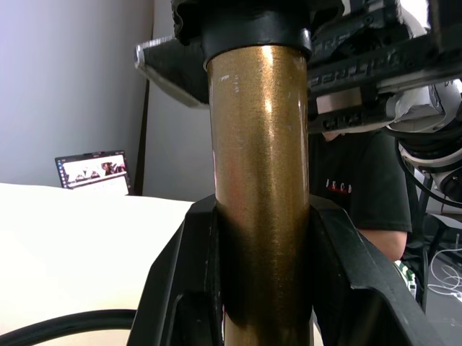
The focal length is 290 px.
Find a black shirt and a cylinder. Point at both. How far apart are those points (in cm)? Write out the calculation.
Black shirt: pixel (356, 173), depth ≈ 73.3 cm
Cylinder: pixel (257, 83), depth ≈ 7.0 cm
Difference in the image plane ≈ 32.1 cm
Depth difference = 73.3 − 7.0 = 66.3 cm
Distance = √(difference in the image plane² + depth difference²) = √(32.1² + 66.3²) = 73.7 cm
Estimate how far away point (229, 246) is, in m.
0.075
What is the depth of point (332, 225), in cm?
6.8
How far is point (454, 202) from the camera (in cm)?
27.4
